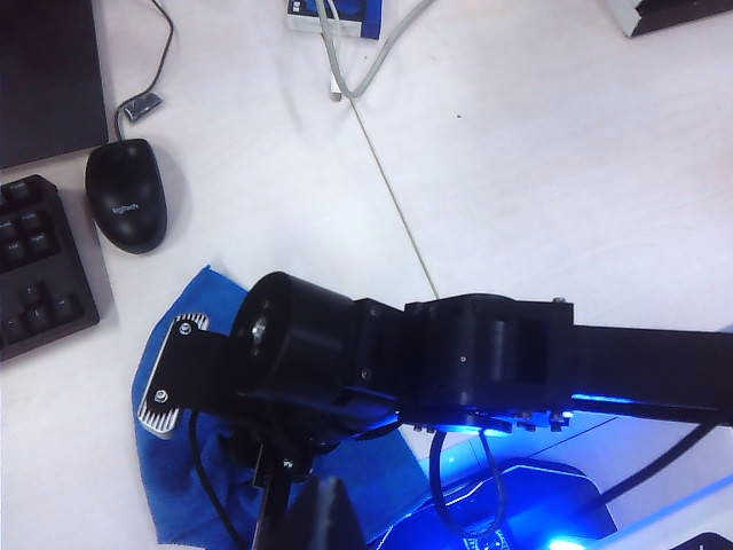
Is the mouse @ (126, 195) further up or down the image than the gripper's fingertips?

Up

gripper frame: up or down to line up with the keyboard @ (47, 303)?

Down

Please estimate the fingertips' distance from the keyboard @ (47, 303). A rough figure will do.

Roughly 41 cm

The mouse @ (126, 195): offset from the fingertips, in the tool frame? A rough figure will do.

Left by 21 cm, down by 8 cm, forward by 36 cm

